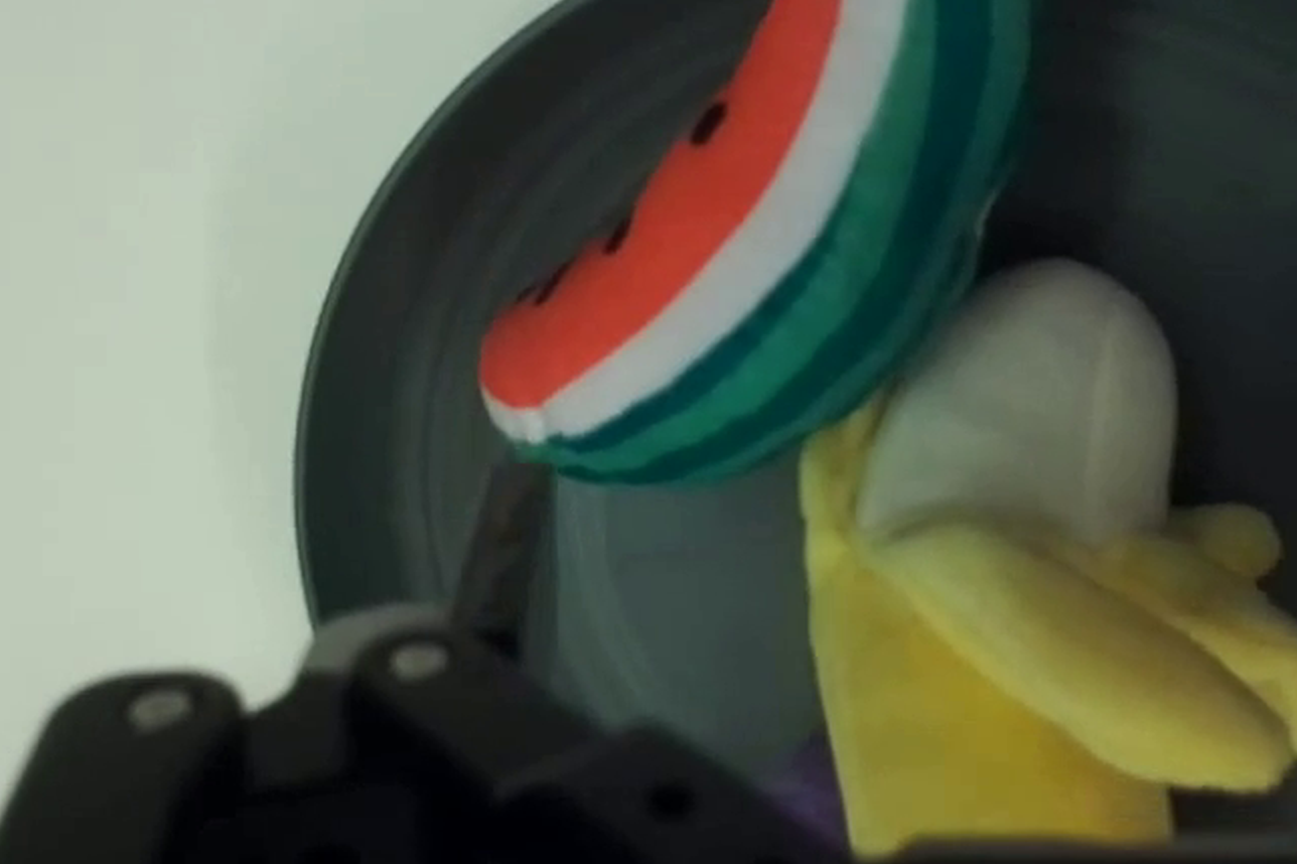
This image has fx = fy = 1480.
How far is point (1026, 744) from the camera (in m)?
0.21
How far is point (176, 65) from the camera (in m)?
0.32
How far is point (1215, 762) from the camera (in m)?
0.19
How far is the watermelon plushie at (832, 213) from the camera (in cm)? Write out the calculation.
Physical size ≈ 4.7 cm
Opposite edges: (703, 111), (952, 307)
Size in the image = √((952 - 703)² + (307 - 111)²) = 317 px
Distance from the camera = focal length × physical size / size in the image = 1480 × 4.7 / 317 = 21.9 cm
